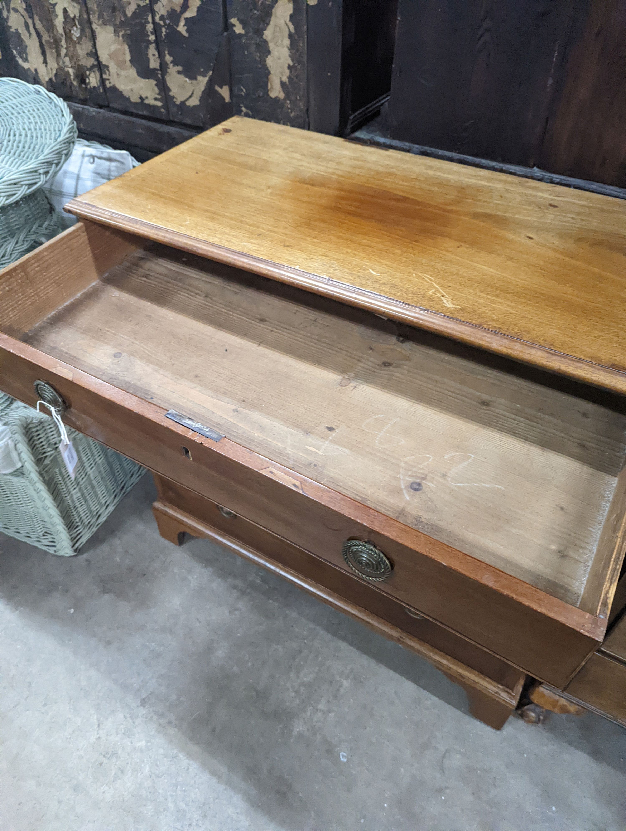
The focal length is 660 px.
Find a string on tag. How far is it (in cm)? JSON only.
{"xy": [64, 440], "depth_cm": 104.7}
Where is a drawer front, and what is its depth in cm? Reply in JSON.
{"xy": [339, 583], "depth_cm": 117.3}
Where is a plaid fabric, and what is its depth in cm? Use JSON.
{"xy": [86, 173], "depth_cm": 156.2}
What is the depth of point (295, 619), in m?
1.428
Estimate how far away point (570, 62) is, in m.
1.053
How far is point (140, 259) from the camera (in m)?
1.253
